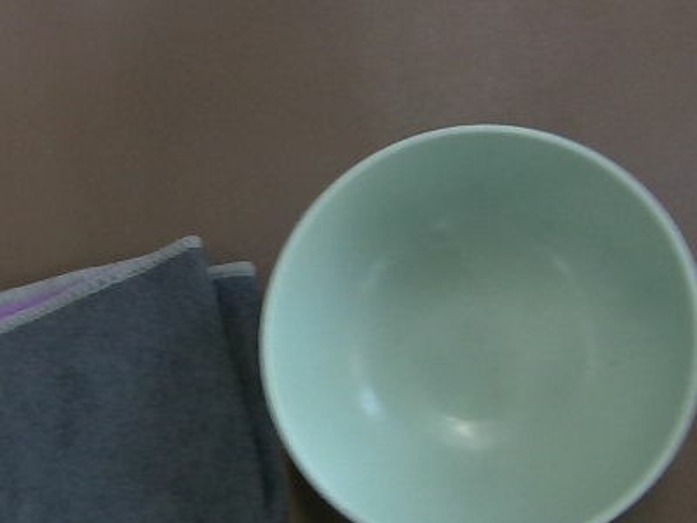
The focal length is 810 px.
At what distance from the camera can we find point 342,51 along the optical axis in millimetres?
341

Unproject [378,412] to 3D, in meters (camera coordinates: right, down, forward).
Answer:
(0.011, 0.055, 0.296)

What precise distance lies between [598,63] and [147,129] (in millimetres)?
188

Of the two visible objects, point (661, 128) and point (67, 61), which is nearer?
point (661, 128)

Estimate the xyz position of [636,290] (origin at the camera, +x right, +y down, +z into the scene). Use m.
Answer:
(0.097, 0.010, 0.275)

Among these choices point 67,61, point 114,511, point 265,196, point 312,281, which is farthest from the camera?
point 67,61

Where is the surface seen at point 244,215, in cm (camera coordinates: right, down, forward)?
(-4.3, -1.9, 33.3)

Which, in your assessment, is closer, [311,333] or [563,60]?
[311,333]

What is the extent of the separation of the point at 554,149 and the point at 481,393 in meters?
0.09

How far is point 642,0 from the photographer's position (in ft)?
1.07

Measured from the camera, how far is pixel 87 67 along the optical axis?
0.36 meters

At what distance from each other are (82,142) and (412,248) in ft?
0.51

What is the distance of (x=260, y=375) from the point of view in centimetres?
31.4

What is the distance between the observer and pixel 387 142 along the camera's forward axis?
33.0 centimetres

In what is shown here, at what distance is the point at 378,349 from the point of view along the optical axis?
11.96 inches

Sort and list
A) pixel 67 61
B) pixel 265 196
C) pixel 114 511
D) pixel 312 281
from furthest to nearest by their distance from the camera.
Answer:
pixel 67 61
pixel 265 196
pixel 114 511
pixel 312 281

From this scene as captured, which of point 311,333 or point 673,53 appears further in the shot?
point 673,53

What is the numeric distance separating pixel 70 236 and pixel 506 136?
0.619ft

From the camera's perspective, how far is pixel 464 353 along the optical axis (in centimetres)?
30.3

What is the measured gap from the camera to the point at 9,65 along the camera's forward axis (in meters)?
0.36

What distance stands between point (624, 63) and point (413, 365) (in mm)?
144

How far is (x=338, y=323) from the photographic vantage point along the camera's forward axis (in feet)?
0.97

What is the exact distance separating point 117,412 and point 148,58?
154mm
